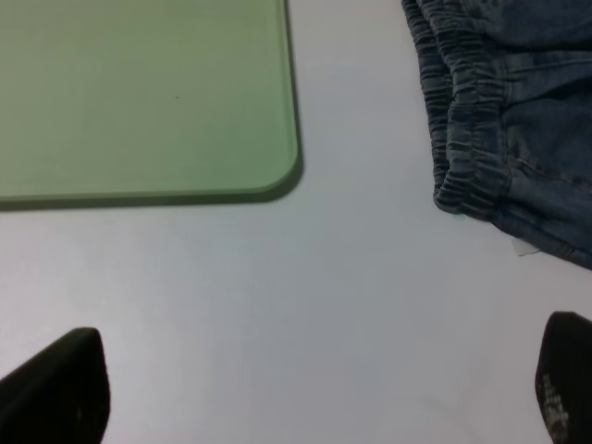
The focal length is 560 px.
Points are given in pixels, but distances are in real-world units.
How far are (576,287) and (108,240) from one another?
31.7 centimetres

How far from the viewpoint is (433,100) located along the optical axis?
1.348ft

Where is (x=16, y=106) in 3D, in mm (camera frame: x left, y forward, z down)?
(212, 422, -88)

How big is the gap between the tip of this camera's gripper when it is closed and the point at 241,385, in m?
0.228

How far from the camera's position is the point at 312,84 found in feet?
1.498

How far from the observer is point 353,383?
1.123 feet

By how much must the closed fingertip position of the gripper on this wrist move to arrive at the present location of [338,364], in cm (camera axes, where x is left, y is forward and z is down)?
(-2.0, 22.3, 5.6)

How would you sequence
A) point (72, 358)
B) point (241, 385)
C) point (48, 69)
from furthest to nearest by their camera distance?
1. point (48, 69)
2. point (241, 385)
3. point (72, 358)

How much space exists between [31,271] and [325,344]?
19.4cm

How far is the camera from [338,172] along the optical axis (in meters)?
0.417

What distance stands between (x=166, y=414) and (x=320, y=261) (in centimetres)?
13.6

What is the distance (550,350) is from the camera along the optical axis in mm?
114

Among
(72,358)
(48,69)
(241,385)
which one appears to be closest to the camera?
(72,358)

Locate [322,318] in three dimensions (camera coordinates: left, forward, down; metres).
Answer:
(-0.014, 0.361, 0.060)

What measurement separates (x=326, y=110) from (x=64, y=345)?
0.358 metres

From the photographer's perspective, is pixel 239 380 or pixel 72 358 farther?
pixel 239 380

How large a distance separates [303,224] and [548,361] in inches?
11.19

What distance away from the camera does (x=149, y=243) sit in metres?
0.380

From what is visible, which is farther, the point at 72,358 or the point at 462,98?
the point at 462,98

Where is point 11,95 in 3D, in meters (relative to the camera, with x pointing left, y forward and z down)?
(0.218, 0.426, -0.097)

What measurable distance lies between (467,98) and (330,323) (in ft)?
0.591

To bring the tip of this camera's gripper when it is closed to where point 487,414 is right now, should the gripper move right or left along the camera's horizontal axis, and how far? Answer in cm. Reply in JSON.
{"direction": "right", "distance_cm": 10.8}

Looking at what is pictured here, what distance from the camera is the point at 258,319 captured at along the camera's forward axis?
35.9 cm

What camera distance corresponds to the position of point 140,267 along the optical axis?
1.218 ft

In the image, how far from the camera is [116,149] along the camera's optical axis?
41.0 centimetres

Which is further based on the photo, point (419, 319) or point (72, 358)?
point (419, 319)

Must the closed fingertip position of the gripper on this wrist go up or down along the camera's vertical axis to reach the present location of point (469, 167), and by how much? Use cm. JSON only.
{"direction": "up", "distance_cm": 6.9}
